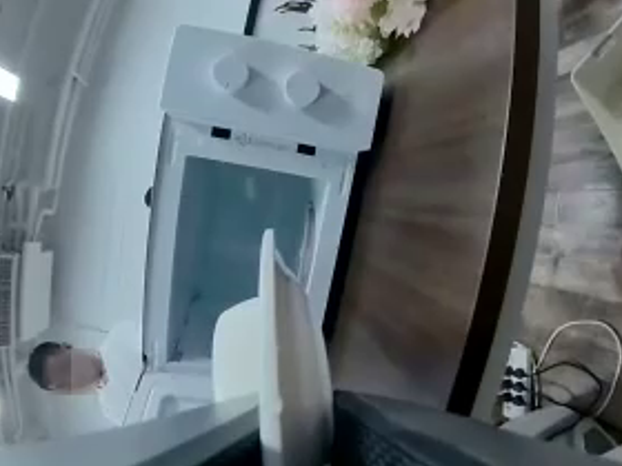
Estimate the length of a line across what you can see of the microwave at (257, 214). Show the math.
Real span ≈ 24.3 cm
Endpoints: (151, 194), (343, 230)
Apparent span = √((343 - 151)² + (230 - 194)²) = 195 px
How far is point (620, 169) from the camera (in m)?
0.741
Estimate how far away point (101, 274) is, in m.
3.319
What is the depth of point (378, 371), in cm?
31.5
